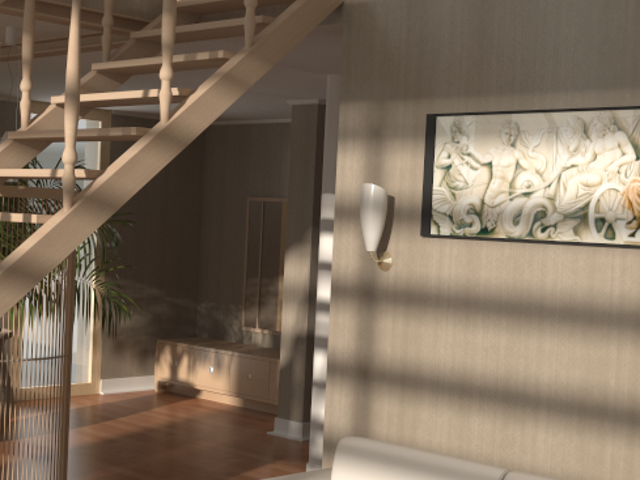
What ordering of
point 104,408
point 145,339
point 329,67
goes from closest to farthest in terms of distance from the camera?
point 329,67
point 104,408
point 145,339

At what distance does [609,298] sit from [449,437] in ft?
2.89

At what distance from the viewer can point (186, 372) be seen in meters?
9.77

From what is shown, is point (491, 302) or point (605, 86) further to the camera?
point (491, 302)

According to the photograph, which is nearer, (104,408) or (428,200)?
(428,200)

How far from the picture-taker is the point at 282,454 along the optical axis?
764 centimetres

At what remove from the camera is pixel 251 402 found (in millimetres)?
9376

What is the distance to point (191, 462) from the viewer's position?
23.7ft

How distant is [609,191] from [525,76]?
56cm

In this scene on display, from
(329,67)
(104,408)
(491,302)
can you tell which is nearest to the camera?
(491,302)

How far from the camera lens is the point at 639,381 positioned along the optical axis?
4053 mm

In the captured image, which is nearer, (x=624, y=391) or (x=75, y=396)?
(x=624, y=391)

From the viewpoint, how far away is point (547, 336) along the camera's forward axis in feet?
14.1

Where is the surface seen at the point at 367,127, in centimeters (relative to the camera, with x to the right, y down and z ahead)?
(20, -47, 489)

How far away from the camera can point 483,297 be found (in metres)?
4.49

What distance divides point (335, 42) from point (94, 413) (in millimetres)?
4330

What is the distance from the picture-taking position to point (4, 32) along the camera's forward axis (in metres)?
6.12

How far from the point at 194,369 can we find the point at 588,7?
6.15 metres

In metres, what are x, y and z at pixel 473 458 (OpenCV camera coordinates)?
(0.59, 0.84, 4.50)

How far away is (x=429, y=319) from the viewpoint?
4.65 m

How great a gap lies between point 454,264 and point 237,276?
576 centimetres

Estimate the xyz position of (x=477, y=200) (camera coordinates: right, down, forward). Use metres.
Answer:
(0.60, -0.15, 4.50)

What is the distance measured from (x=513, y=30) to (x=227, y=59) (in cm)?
112
